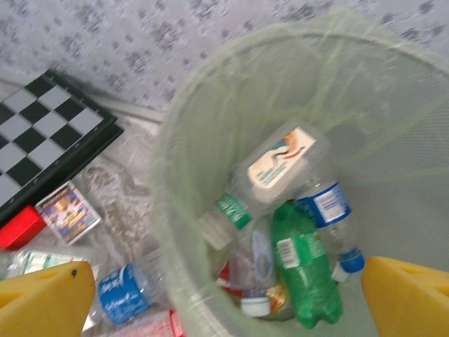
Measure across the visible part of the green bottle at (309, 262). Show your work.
True size ≈ 5.8 cm
Endpoints: (279, 273), (327, 256)
Apparent size = sqrt((327 - 279)^2 + (273 - 256)^2) = 51 px
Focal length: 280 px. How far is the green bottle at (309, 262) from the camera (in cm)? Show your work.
Distance = focal length * true size / apparent size = 280 * 5.8 / 51 = 31.8 cm
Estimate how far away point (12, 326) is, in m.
0.06
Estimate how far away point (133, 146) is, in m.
0.49
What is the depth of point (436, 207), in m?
0.25
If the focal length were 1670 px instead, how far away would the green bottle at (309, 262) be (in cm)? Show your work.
Distance = focal length * true size / apparent size = 1670 * 5.8 / 51 = 189.9 cm
